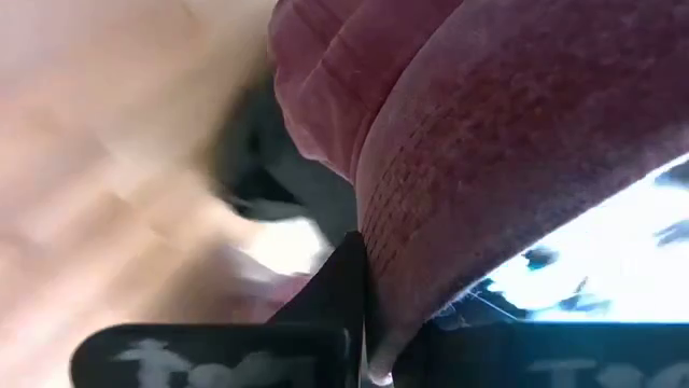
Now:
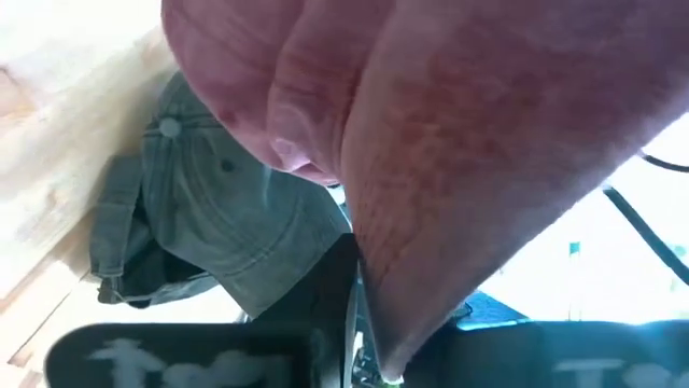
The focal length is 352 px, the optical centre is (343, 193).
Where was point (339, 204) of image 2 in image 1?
hidden
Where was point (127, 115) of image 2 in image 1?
[261, 63]
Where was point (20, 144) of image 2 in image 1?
[192, 69]
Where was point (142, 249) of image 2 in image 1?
[255, 170]
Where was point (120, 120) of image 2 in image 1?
[255, 65]
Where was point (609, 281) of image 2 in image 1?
out of view
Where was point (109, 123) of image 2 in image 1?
[248, 66]
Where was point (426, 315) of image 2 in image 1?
on the gripper
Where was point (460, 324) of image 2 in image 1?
on the gripper
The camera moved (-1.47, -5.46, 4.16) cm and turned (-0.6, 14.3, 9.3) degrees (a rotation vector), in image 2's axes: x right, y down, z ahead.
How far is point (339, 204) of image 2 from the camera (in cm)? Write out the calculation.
In image 1: hidden, so can't triangulate
Estimated depth ≈ 35.5 cm
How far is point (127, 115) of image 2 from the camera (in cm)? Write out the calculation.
In image 1: (261, 63)
Lens distortion: small
Without the rotation = (261, 63) rotated by (0.6, -14.3, -9.3) degrees = (137, 69)
Shift in y = 69 − 115 = -46 px
Pixels from centre = 69 − 193 = -124 px
Depth = (focal length × move down − pixels from centre × move ahead) / shift = (352 × (-5.46) − (-124) × 4.16) / (-46) = (-1921.92 − (-515.84)) / (-46) = -1406.08 / (-46) = 30.6 cm
